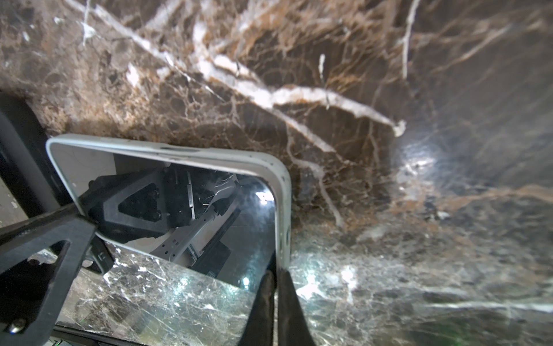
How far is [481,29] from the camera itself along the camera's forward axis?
52 millimetres

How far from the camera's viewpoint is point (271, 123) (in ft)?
0.263

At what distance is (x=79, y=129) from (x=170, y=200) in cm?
7.5

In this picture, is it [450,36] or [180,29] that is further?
[180,29]

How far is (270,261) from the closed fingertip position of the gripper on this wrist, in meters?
0.009

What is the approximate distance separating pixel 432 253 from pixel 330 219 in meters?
0.044

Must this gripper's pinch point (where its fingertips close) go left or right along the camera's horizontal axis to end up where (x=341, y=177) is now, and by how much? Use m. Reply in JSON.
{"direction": "right", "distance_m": 0.028}

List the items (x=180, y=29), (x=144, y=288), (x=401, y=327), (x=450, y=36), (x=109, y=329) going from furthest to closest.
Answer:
(x=109, y=329) > (x=144, y=288) > (x=401, y=327) > (x=180, y=29) > (x=450, y=36)

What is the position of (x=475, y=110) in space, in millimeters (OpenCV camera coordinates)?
(61, -17, 59)

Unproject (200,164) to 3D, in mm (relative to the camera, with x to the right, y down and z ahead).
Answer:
(-33, -3, 82)

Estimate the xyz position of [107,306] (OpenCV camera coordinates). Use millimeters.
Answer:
(-212, 158, 241)

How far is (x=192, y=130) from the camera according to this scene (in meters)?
0.093

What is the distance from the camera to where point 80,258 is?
131mm

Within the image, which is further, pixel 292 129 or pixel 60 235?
pixel 60 235

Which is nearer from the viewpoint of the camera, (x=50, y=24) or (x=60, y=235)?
(x=50, y=24)

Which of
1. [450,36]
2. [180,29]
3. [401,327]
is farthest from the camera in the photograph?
[401,327]

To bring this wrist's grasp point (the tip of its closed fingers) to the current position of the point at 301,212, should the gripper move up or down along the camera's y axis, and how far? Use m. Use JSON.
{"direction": "up", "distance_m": 0.032}

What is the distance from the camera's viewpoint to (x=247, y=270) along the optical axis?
0.108 meters

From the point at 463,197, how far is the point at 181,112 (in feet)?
0.393

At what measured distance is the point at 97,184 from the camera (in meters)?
0.115

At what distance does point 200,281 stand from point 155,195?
80mm

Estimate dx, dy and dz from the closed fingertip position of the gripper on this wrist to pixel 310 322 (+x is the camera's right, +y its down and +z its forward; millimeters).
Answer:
(23, 44, 34)

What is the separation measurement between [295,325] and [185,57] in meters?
0.101

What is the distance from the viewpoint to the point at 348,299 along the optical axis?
4.26 inches

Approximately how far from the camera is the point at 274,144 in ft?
0.273

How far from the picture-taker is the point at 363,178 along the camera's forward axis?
78 mm

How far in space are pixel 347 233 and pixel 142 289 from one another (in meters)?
0.207
